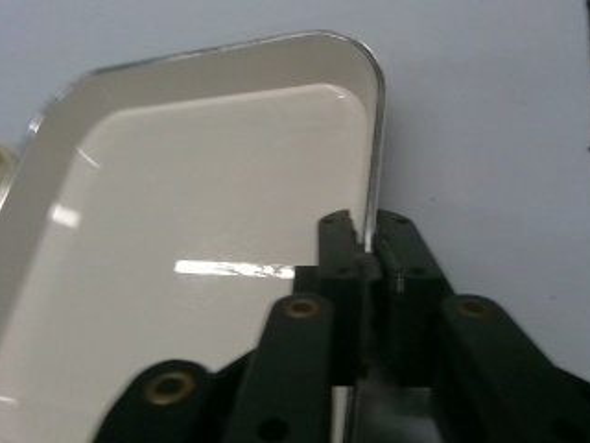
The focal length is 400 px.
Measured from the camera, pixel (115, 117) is 0.19 metres away.
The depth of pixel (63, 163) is 0.18 metres.
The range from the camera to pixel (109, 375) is 0.13 metres.
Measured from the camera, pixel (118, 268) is 0.15 metres away.
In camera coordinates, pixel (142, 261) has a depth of 0.15 metres.
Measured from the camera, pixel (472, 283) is 0.10 metres away.
